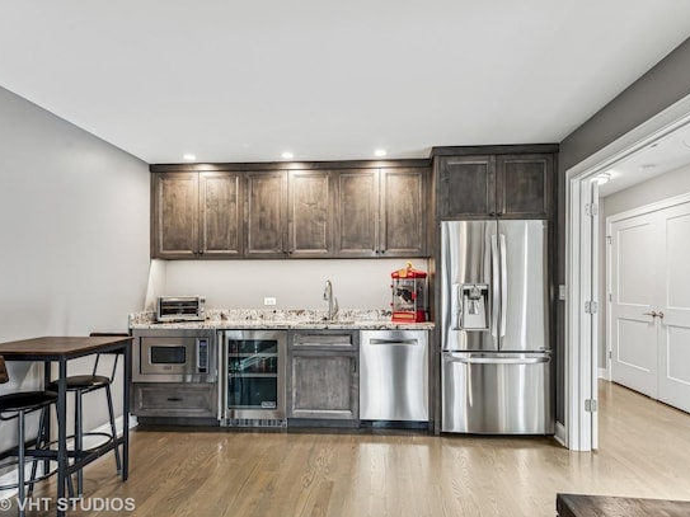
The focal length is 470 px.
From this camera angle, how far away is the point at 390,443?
3.79 metres

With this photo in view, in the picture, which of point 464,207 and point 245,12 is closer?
point 245,12

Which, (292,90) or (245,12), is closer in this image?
(245,12)

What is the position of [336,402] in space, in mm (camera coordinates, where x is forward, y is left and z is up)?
(4170, 77, -1279)

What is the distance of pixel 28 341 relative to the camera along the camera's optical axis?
9.73ft

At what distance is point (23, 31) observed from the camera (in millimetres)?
2240

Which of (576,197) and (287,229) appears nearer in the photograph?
(576,197)

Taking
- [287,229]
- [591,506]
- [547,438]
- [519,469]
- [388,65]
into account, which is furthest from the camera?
[287,229]

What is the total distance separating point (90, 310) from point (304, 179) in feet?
7.09

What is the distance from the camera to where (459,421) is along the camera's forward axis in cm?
395

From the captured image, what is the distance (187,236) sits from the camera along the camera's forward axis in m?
4.71

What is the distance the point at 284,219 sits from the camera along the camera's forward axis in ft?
15.2

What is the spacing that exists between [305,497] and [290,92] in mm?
2489

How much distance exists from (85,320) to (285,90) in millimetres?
2368

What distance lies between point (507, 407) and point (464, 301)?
0.95 m

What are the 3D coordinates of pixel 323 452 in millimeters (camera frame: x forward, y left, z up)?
(3621, 165, -1503)

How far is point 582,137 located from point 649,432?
2675 mm

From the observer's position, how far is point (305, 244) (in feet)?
15.1

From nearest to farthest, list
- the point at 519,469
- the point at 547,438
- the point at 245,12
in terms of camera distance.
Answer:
the point at 245,12 → the point at 519,469 → the point at 547,438

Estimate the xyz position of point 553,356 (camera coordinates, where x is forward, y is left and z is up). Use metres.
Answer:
(3.90, -1.76, -0.83)

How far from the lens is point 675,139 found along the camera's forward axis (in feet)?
12.7

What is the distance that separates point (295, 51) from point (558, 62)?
4.56ft

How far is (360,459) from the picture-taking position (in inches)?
137
